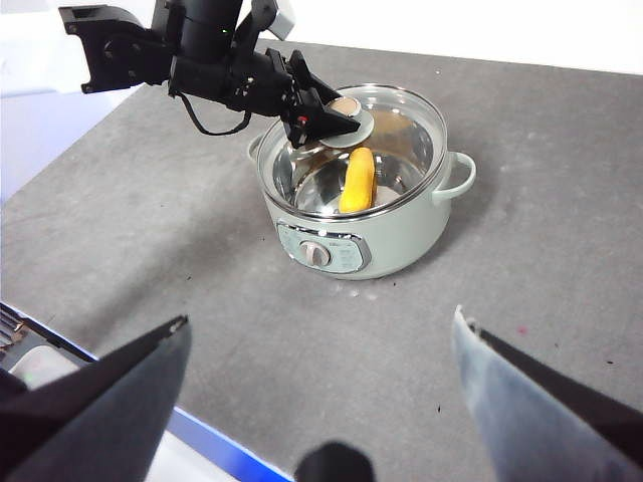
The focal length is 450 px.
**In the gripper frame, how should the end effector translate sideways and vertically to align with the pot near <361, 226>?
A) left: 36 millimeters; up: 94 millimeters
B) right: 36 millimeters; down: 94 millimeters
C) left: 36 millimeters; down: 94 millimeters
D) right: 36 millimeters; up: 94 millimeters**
B

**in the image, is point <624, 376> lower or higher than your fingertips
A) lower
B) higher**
A

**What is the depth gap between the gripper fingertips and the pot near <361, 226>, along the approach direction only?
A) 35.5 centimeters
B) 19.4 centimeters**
A

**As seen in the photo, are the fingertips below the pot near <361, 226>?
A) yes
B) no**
A

